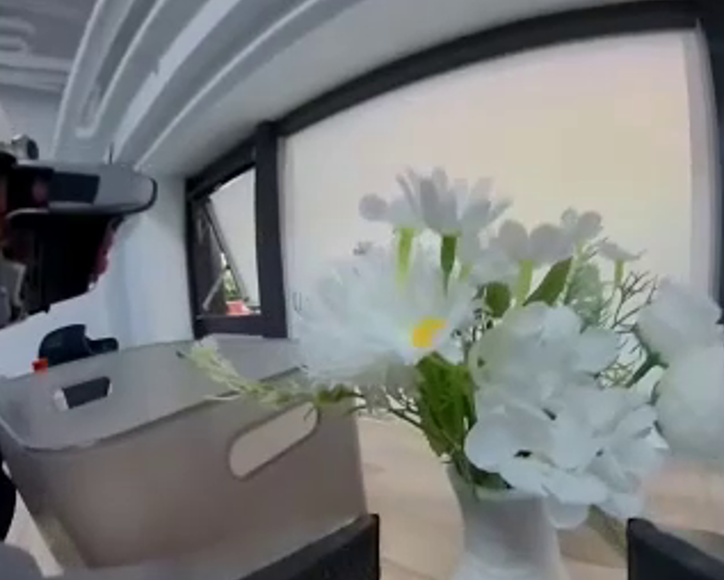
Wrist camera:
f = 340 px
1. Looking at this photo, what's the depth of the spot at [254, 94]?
52.4 inches.
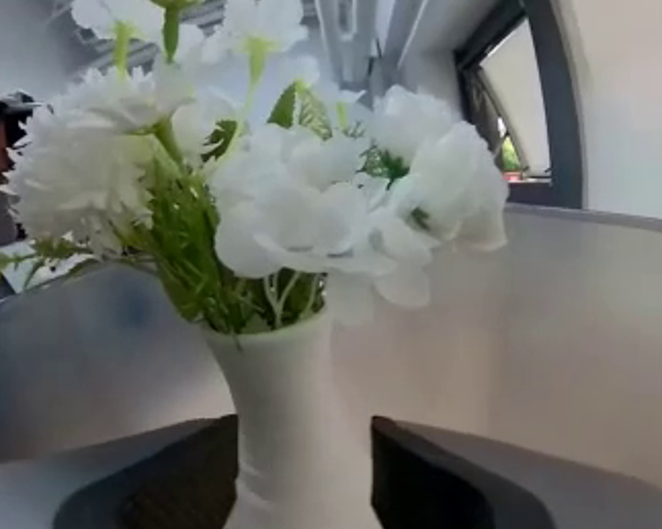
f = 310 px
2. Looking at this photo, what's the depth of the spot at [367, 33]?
66.5 inches.
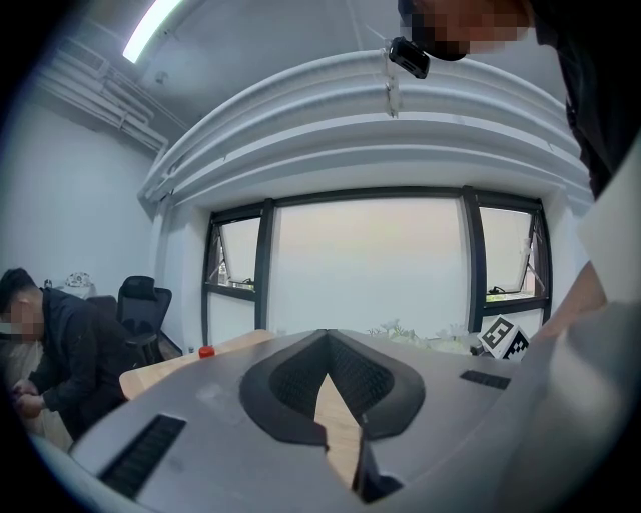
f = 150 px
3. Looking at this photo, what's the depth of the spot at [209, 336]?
56.2 inches.
